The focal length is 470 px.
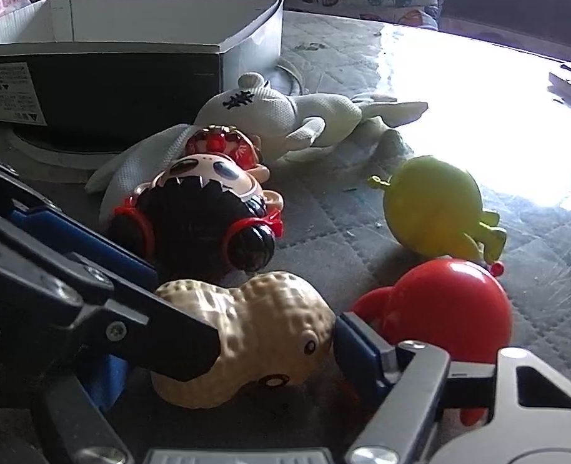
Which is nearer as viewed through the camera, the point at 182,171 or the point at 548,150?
the point at 182,171

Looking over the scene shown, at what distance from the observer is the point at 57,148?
30.3 cm

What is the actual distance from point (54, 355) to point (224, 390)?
0.267 ft

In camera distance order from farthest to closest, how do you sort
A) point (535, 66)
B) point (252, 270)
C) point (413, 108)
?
point (535, 66) → point (413, 108) → point (252, 270)

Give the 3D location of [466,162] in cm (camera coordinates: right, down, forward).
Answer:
(12.7, -4.7, 30.4)

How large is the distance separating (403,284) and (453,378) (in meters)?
0.07

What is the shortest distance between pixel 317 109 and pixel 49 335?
0.762 ft

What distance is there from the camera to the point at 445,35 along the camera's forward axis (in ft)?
1.88

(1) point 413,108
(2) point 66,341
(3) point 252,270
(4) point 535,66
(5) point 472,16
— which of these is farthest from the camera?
(5) point 472,16

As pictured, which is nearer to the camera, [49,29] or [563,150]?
[563,150]

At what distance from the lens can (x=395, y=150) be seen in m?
0.31

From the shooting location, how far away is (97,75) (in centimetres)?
27.9

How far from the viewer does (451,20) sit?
164.7cm

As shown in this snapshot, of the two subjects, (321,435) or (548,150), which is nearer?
(321,435)

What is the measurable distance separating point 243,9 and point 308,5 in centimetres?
131.6

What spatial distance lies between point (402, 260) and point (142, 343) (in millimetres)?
151

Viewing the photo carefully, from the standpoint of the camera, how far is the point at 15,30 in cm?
39.7

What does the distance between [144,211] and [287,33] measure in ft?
1.39

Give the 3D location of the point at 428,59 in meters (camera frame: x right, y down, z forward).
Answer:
(0.165, -0.191, 0.481)

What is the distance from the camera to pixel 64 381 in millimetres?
75

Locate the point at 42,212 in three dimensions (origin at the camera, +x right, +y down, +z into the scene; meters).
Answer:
(-0.075, -0.006, 0.130)

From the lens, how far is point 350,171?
0.945 ft

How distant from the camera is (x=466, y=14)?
1.62 meters
